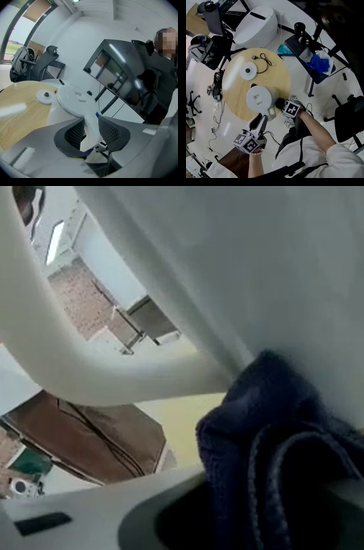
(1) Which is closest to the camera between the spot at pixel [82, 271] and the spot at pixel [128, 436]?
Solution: The spot at pixel [128, 436].
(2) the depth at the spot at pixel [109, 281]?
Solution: 443 cm.
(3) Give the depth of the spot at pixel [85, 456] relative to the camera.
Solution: 94 cm.
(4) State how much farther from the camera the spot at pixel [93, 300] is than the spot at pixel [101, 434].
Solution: 364 cm.
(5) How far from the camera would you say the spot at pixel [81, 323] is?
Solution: 446 cm.
